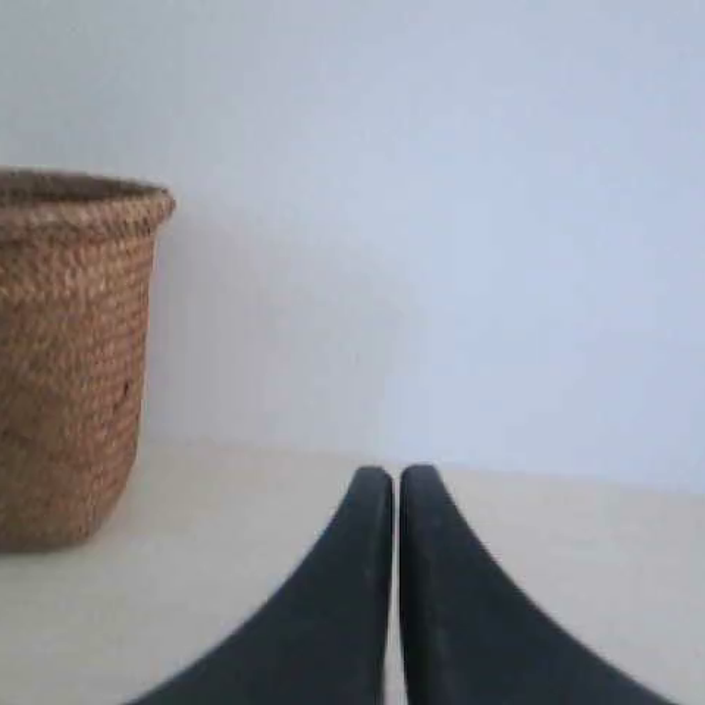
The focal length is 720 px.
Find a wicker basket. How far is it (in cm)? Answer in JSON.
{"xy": [44, 250], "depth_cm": 44.1}
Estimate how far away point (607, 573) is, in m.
0.563
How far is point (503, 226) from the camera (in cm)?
64.0
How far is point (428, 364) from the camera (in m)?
0.679
